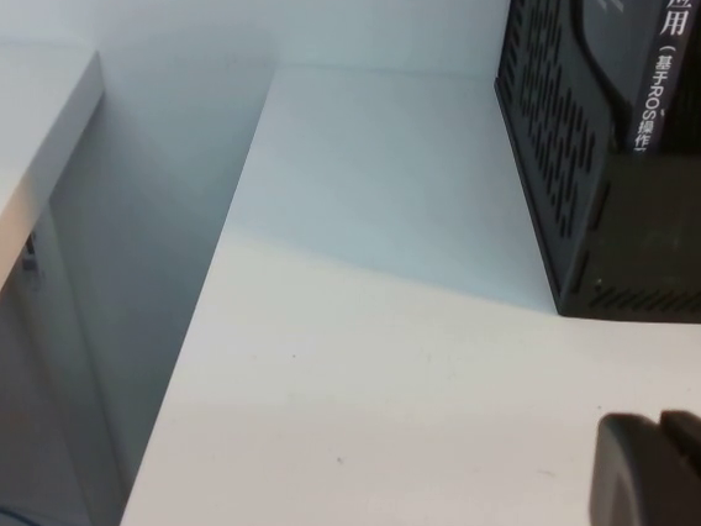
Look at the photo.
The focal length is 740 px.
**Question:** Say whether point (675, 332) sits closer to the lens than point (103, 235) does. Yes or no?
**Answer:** yes

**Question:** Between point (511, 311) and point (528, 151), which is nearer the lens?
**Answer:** point (511, 311)

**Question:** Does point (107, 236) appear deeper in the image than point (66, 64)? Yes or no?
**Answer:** yes

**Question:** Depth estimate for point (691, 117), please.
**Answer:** ~43 centimetres

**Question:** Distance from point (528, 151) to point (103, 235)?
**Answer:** ~44 centimetres

